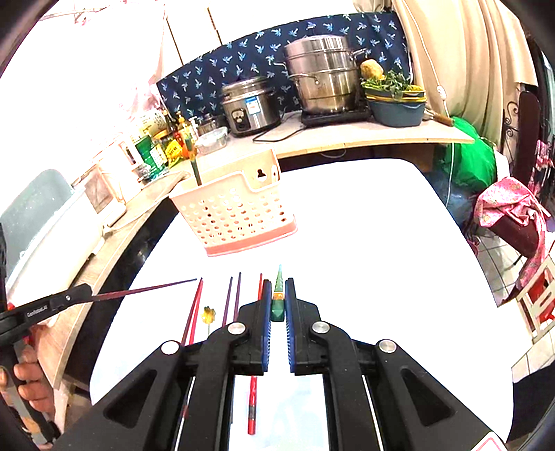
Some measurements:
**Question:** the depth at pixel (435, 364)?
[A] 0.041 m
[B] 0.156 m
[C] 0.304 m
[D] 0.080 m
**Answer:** [B]

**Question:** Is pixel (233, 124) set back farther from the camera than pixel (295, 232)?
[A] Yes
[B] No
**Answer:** [A]

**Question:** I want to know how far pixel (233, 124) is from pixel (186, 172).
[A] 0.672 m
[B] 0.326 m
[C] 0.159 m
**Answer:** [B]

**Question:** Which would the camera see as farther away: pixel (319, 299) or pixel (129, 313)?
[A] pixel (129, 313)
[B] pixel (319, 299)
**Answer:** [A]

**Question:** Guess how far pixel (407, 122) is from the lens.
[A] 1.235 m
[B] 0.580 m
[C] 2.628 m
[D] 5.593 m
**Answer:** [B]

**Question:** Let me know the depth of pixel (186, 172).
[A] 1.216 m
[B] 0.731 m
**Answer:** [B]

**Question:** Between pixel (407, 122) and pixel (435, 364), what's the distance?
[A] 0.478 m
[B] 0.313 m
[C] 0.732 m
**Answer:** [C]

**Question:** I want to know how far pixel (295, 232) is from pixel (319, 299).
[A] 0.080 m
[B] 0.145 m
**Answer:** [B]

